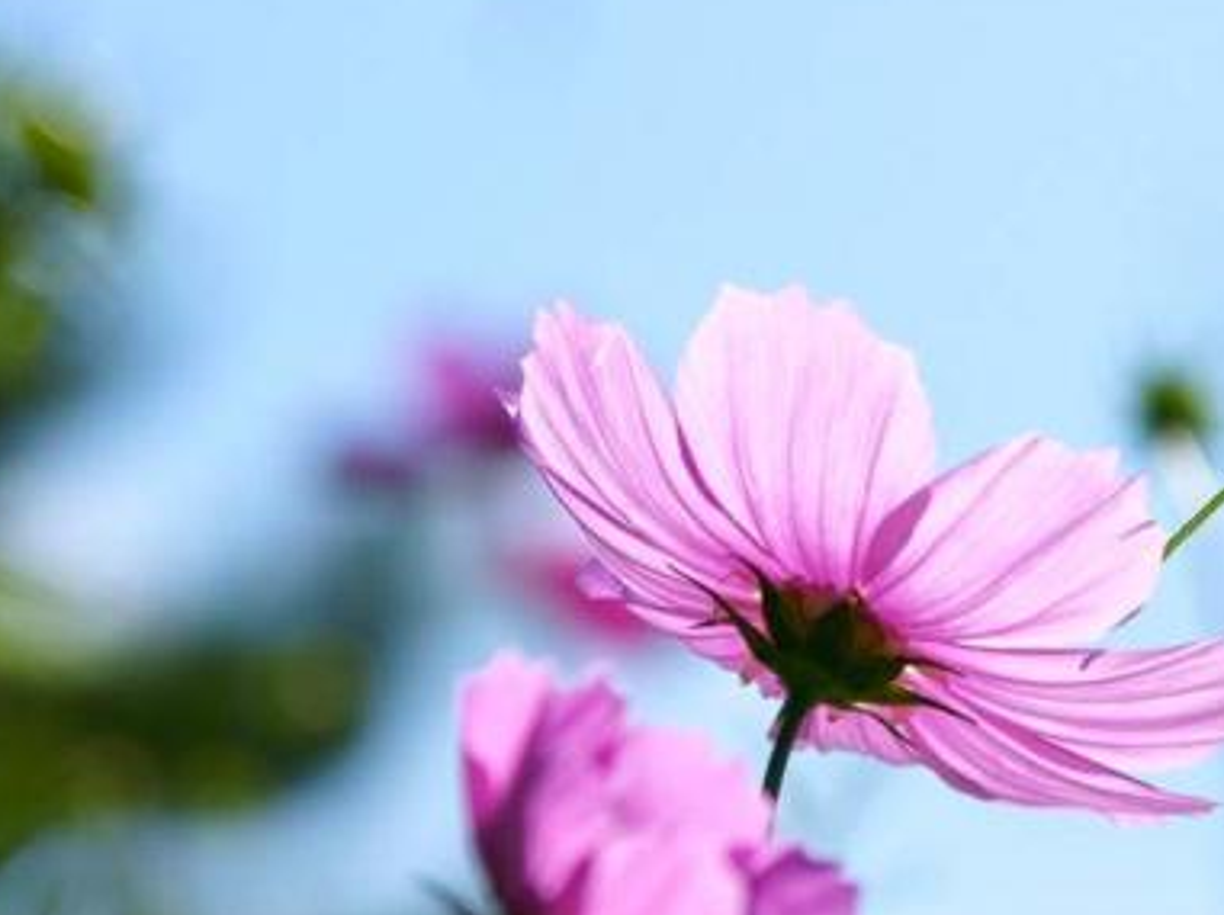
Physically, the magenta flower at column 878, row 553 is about 73 mm in length.
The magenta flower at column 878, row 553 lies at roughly 412 mm from the camera.
